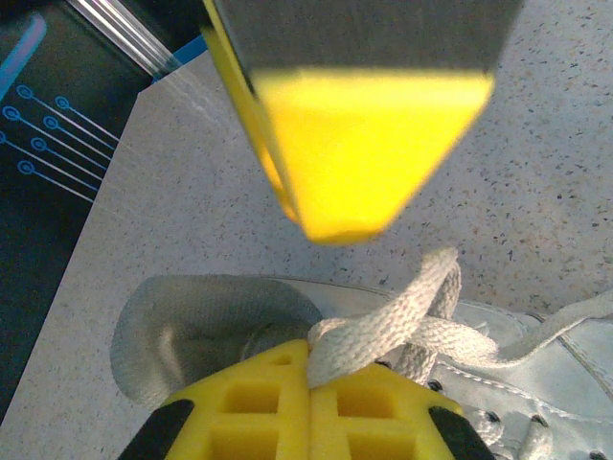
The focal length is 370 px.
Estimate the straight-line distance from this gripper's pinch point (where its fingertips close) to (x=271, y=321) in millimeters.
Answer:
72

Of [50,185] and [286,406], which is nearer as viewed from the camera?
[286,406]

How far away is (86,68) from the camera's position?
0.543 meters

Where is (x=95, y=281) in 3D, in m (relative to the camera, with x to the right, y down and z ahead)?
(-0.231, 0.057, 0.404)

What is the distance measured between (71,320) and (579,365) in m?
0.441

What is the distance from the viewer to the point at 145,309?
0.145 m

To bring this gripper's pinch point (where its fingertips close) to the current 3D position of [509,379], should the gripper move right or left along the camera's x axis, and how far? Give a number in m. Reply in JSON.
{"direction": "right", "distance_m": 0.054}

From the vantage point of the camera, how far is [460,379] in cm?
9.6

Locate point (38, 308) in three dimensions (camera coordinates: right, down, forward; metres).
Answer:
(-0.309, 0.091, 0.426)

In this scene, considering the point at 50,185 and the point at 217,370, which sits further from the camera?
the point at 50,185

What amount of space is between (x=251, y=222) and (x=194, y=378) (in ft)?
0.555

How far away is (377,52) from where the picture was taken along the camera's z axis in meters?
0.048

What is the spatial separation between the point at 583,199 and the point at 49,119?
1.886ft

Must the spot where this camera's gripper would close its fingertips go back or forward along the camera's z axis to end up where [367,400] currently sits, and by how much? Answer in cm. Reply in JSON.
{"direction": "back", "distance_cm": 2.1}

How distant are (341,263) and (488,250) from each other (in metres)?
0.087

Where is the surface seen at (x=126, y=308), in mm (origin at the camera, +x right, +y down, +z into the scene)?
(-71, 31, 146)

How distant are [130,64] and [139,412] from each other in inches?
21.77

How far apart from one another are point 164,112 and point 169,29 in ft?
0.614

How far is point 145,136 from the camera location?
0.513 metres

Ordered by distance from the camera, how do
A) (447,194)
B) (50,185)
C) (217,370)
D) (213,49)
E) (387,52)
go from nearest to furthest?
(387,52), (213,49), (217,370), (447,194), (50,185)

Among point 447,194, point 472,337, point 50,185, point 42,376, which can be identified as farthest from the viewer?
point 50,185

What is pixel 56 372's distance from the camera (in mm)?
364

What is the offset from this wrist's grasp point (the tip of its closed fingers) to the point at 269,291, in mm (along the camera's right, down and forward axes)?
(-16, -10, 52)

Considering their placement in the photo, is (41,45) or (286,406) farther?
(41,45)

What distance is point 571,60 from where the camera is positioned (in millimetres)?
216

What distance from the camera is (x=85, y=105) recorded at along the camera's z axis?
0.529 meters

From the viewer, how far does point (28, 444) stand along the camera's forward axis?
335mm
